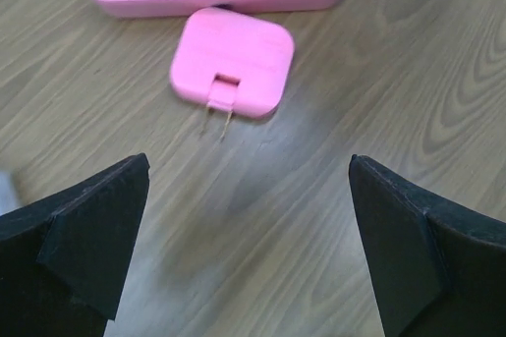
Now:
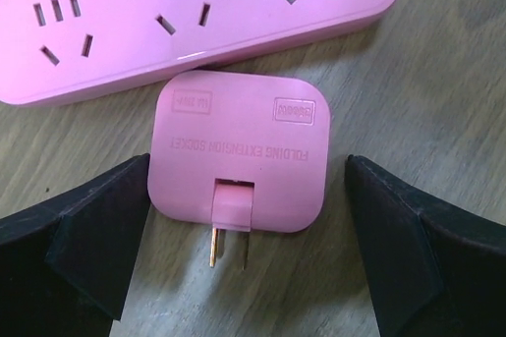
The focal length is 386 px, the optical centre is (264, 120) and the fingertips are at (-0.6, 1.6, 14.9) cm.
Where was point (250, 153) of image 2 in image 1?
[240, 62]
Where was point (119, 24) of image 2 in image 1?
out of view
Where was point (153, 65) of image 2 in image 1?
out of view
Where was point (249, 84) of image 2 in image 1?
[248, 22]
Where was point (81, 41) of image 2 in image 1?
out of view
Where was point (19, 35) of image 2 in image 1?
out of view
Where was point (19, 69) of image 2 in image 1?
out of view
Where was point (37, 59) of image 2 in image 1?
out of view
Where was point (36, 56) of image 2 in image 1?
out of view
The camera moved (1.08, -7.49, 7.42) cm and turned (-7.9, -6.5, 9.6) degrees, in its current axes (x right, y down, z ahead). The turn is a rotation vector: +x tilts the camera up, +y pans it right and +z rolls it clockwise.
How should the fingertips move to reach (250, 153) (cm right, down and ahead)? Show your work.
In image 1: (240, 62)
Lens distortion: small
Corrected for the turn = (240, 62) rotated by (7.9, 6.5, -9.6) degrees = (269, 8)
Disparity in y = 8 - 153 = -145 px
Pixels from centre = 8 - 120 = -112 px
Depth = (focal length * move down - pixels from centre * move ahead) / disparity = (386 * (-7.49) - (-112) * 7.42) / (-145) = (-2891.14 - (-831.04)) / (-145) = -2060.1 / (-145) = 14.2 cm
Right of the camera = (x - centre x) * depth / focal length = (250 - 264) * 14.2 / 386 = -0.5 cm
Down from the camera = (y - centre y) * depth / focal length = (153 - 120) * 14.2 / 386 = 1.2 cm
From the fingertips = (right, down, depth) - fingertips = (-0.5, 1.2, 14.2) - (-0.6, 1.6, 14.9) = (0.1, -0.4, -0.7) cm
Between the fingers? yes
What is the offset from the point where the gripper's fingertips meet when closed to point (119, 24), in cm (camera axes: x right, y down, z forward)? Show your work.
In image 1: out of view, so can't triangulate
Depth ≈ 12.9 cm
Right of the camera = (x - centre x) * depth / focal length = (119 - 264) * 12.9 / 386 = -4.8 cm
Down from the camera = (y - centre y) * depth / focal length = (24 - 120) * 12.9 / 386 = -3.2 cm
From the fingertips = (right, down, depth) - fingertips = (-4.8, -3.2, 12.9) - (-0.6, 1.6, 14.9) = (-4.2, -4.8, -2.0) cm
Between the fingers? no
